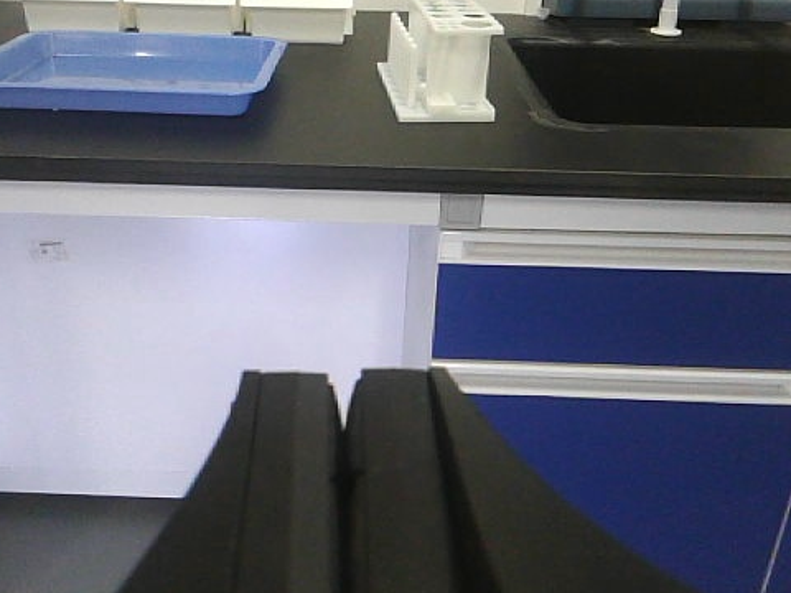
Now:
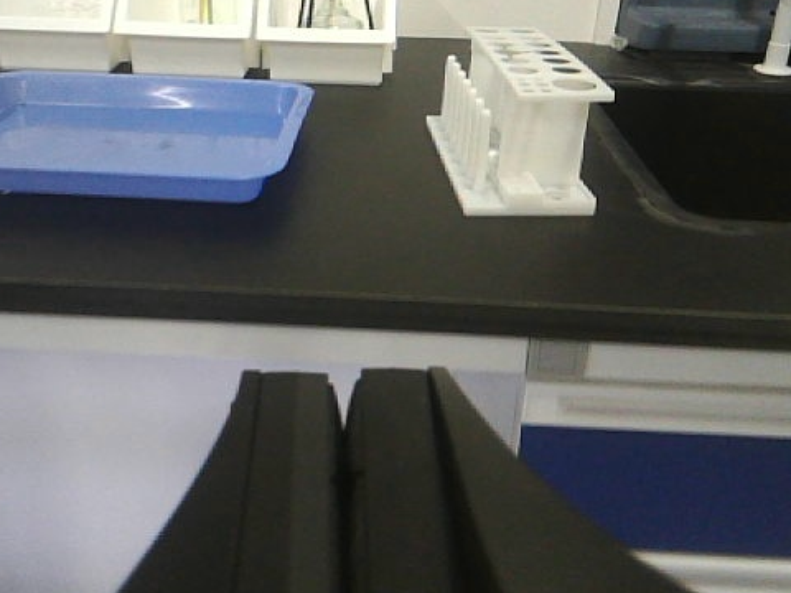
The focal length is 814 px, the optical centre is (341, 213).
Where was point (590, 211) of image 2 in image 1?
[491, 118]
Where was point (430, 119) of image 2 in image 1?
[380, 64]
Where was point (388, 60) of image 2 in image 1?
[348, 24]
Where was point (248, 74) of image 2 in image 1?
[234, 34]
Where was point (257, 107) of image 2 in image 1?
[242, 53]
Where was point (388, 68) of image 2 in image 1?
[349, 30]
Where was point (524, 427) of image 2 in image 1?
[440, 265]
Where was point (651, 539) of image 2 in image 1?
[532, 352]
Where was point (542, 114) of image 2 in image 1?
[456, 48]
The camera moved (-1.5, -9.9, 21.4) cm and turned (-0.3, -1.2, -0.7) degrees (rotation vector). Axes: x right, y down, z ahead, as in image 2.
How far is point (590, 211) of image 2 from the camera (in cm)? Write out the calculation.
Same point in image 1: (491, 118)
Lens distortion: small
With the camera's turn undone = (491, 118) rotated by (0.3, 1.2, 0.7) degrees = (510, 115)
Parallax in y = 115 − 211 = -96 px
Pixels from centre = 115 − 213 = -98 px
Depth = (focal length × move down − pixels from centre × move ahead) ÷ parallax = (814 × (-9.9) − (-98) × 21.4) ÷ (-96) = (-8058.6 − (-2097.2)) ÷ (-96) = -5961.4 ÷ (-96) = 62.1 cm
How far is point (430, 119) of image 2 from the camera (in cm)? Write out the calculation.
Same point in image 1: (380, 64)
Lens distortion: small
With the camera's turn undone = (380, 64) rotated by (0.3, 1.2, 0.7) degrees = (399, 60)
Parallax in y = 60 − 119 = -59 px
Pixels from centre = 60 − 213 = -153 px
Depth = (focal length × move down − pixels from centre × move ahead) ÷ parallax = (814 × (-9.9) − (-153) × 21.4) ÷ (-59) = (-8058.6 − (-3274.2)) ÷ (-59) = -4784.4 ÷ (-59) = 81.1 cm
